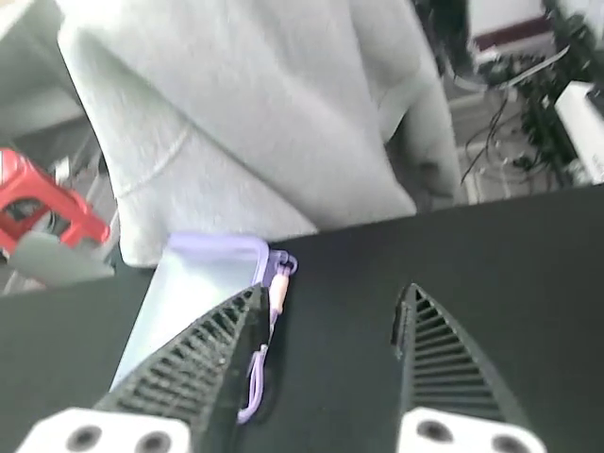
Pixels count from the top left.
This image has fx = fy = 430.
**Question:** How far from the camera would you say the surface at (158, 119) is in cm? Round it. Return JSON.
**Answer:** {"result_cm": 33}

**Question:** distance camera the pouch at pixel (189, 302)
Measure in cm. Round it. Return JSON.
**Answer:** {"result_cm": 43}

**Question:** Find the depth of the surface at (521, 307). Measure in cm. Round it. Return JSON.
**Answer:** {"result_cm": 31}

**Question:** The surface at (520, 243) — depth in cm? Round it. Return JSON.
**Answer:** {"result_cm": 34}

**Question:** In this image, is the surface at (431, 354) over 4 centimeters away from the camera? Return JSON.
**Answer:** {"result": true}

**Question:** How far is the surface at (192, 172) from where the picture was taken in cm? Round it. Return JSON.
**Answer:** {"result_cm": 36}

**Question:** Compare the depth of the surface at (198, 62) and the surface at (79, 337). Which is farther? Return JSON.
**Answer:** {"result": "surface at (79, 337)"}

